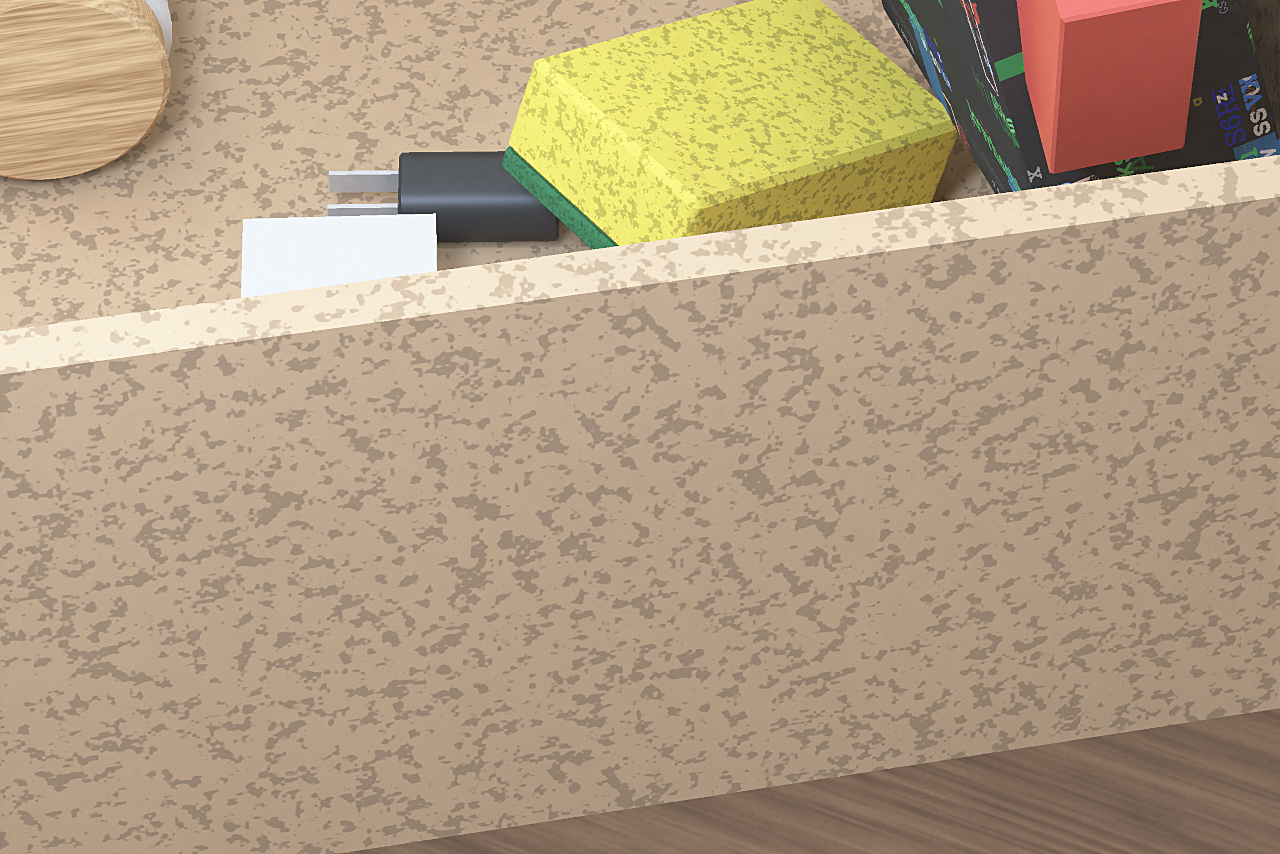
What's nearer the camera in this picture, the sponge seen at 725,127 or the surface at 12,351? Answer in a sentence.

The surface at 12,351 is the nearer one.

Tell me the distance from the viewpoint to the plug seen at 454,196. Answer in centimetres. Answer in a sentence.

It's 120.8 cm away.

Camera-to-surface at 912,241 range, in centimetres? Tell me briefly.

About 98.1 cm.

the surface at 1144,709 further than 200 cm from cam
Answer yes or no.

no

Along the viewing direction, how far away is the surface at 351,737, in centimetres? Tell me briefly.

About 105.5 cm from the camera.

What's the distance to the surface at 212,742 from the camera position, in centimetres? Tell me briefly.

Around 104.7 cm.

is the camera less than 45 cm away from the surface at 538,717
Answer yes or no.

no

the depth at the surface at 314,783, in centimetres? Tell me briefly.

Close to 106.4 cm.

